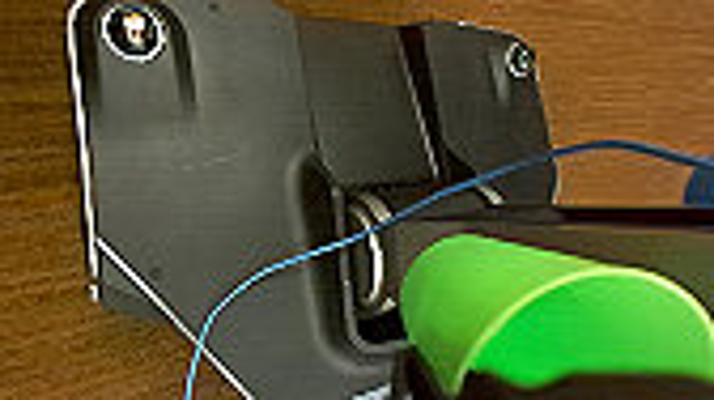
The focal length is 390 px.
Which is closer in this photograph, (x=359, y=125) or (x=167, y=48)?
(x=167, y=48)

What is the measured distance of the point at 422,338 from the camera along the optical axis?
16.8cm

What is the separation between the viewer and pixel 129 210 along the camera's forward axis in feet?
1.174

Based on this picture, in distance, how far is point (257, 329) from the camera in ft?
1.263

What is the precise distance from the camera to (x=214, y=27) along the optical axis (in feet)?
1.365

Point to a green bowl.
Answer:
(533, 321)

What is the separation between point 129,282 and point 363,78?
37.6 cm

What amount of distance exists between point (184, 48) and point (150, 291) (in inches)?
9.63

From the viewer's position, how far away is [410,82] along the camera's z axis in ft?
1.874

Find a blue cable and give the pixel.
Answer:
[320,248]

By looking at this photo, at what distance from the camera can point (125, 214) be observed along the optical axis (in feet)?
1.167

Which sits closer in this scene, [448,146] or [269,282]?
[269,282]

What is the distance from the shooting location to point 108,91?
0.362 meters

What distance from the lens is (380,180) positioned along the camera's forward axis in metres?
0.514

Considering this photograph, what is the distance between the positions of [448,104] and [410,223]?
11.19 inches

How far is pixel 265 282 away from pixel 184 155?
15.2 cm

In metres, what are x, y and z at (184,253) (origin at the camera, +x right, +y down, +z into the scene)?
(-0.166, 0.051, 0.372)

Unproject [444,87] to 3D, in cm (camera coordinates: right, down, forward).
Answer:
(12.5, -16.2, 55.4)

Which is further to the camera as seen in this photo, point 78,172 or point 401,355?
point 78,172
